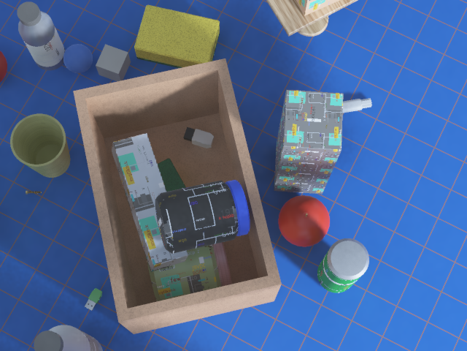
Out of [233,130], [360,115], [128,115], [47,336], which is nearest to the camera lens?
[47,336]

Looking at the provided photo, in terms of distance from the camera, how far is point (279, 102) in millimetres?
1272

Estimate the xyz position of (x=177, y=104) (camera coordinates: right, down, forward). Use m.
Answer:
(-0.078, -0.098, 1.191)

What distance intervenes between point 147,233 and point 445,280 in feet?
1.42

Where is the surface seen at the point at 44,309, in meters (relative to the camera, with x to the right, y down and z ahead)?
(-0.263, 0.186, 1.190)

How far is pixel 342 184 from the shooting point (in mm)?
1240

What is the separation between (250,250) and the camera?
1.21m

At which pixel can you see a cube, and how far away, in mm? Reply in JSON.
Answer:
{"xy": [113, 63], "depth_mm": 1248}

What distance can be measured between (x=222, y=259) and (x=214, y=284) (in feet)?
0.12

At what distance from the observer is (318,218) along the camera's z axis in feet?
3.81

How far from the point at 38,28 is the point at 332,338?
1.922 feet

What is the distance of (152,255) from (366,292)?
12.58 inches

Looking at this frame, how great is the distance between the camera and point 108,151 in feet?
4.09

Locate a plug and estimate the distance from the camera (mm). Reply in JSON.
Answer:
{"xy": [356, 104], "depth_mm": 1260}

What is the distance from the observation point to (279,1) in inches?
47.59

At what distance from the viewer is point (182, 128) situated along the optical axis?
1258 millimetres

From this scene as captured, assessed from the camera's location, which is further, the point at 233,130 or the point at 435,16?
the point at 435,16

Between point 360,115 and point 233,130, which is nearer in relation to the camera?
point 233,130

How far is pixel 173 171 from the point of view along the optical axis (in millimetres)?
1206
